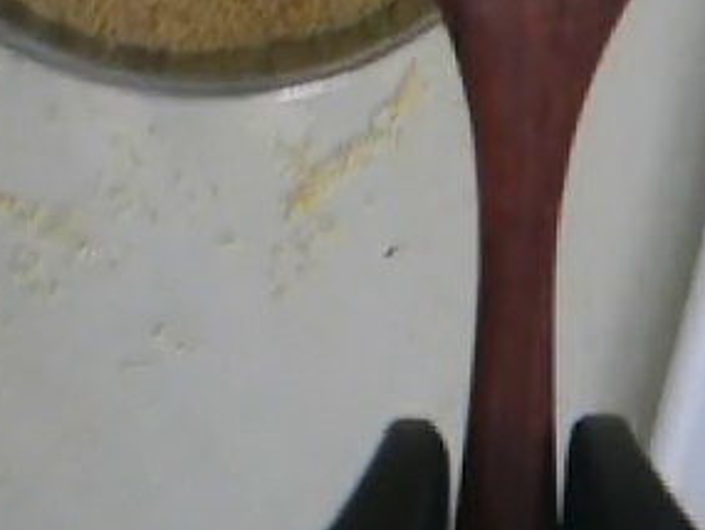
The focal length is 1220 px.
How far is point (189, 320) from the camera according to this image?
29.1cm

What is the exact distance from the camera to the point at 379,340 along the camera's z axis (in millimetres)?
305

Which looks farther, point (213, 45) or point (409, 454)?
point (213, 45)

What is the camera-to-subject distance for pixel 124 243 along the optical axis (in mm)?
282

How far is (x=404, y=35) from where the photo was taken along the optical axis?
0.218m

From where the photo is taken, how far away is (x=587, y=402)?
0.326m

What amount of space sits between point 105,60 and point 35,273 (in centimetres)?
8.2

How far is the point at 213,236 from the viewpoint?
28.7 centimetres

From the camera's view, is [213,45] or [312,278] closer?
[213,45]

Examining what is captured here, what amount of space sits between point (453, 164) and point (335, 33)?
7.6cm

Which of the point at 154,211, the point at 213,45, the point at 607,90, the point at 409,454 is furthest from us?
the point at 607,90

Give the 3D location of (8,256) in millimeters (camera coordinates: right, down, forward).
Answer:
(-73, -2, 277)

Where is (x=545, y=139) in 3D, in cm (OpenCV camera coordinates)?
(1.7, -1.1, 10.5)

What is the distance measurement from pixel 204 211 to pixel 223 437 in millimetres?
55

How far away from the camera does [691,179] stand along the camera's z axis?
0.317 meters

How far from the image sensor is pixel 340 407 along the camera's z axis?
0.307 m

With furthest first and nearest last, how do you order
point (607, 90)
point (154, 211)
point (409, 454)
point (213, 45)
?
point (607, 90) → point (154, 211) → point (213, 45) → point (409, 454)

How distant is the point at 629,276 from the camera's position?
31.9cm

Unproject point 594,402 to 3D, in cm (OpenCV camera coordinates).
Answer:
(6.5, 3.7, 32.7)

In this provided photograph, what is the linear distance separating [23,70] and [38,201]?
28 mm

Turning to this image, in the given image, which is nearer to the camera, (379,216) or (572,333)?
(379,216)

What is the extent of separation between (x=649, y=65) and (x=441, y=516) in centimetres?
22.6

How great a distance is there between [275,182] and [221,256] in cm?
2.1
